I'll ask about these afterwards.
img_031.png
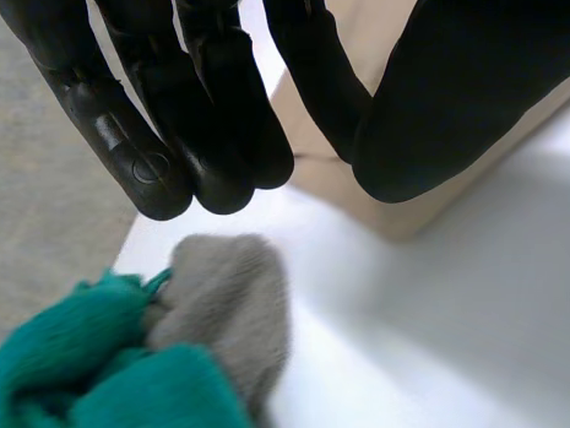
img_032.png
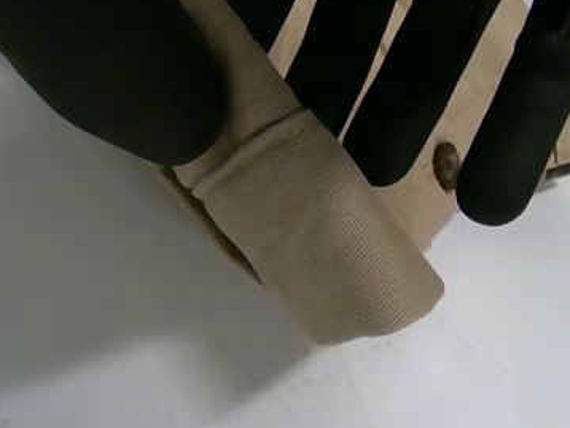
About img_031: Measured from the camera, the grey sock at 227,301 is 0.27 m away.
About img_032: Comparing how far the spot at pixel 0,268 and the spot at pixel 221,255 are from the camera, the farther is the spot at pixel 221,255.
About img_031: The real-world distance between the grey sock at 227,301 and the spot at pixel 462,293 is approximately 0.14 m.
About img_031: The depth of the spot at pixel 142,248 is 0.55 m.
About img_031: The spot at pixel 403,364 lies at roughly 0.19 m from the camera.
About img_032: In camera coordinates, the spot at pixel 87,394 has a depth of 0.14 m.
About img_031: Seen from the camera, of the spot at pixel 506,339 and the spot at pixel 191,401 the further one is the spot at pixel 191,401.
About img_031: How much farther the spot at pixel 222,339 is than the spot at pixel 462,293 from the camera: 0.08 m.
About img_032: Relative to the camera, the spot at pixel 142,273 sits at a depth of 0.16 m.
